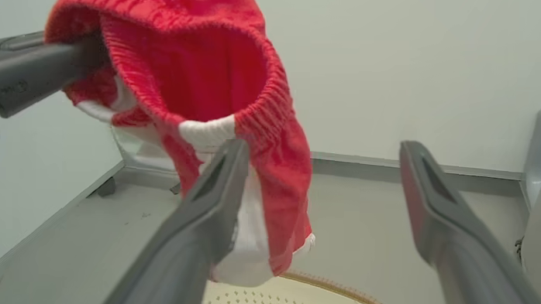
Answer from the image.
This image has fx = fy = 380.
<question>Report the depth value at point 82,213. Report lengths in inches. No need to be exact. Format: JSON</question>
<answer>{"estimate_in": 38}</answer>
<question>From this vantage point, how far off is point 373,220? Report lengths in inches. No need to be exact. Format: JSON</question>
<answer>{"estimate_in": 31}</answer>
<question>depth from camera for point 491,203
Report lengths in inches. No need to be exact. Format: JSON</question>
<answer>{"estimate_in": 31}</answer>
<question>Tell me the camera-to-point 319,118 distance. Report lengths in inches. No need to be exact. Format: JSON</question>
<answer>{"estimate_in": 34}</answer>
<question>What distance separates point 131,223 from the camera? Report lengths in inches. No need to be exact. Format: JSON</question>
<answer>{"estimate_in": 36}</answer>
